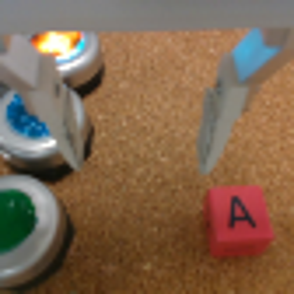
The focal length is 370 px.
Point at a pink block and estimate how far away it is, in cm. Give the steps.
Location: (236, 218)
Edge pixels: (208, 220), (267, 220)
Size in the image = 267 - 208 = 59 px
True size: about 3.6 cm
Distance = focal length * true size / size in the image = 370 * 3.6 / 59 = 22.6 cm
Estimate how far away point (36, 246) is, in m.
0.220
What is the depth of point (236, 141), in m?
0.296
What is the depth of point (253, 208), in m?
0.230
